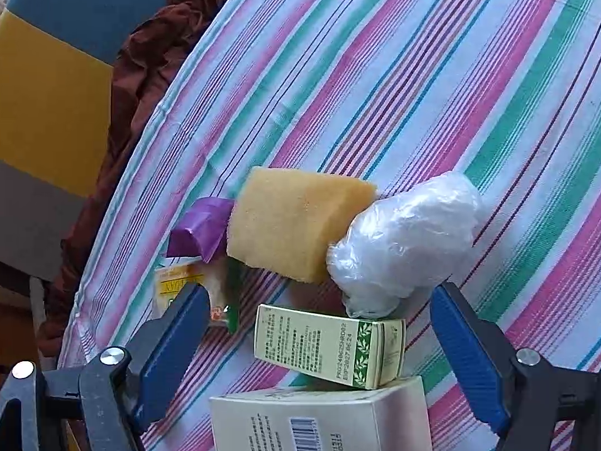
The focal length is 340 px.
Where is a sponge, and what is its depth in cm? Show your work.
Position in the image: (296, 222)
Edge pixels: (282, 275), (314, 172)
Apparent span = √((314 − 282)² + (275 − 172)²) = 108 px
True span ≈ 5.4 cm
Distance = focal length × true span ÷ apparent span = 340 × 5.4 ÷ 108 = 17.0 cm
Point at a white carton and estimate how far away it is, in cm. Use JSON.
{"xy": [327, 443], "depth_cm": 10.8}
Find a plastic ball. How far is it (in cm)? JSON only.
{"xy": [405, 243], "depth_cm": 12.7}
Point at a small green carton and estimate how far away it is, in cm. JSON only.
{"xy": [331, 350], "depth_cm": 14.0}
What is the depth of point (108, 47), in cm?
67.7
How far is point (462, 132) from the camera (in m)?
0.161
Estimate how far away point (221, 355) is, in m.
0.217
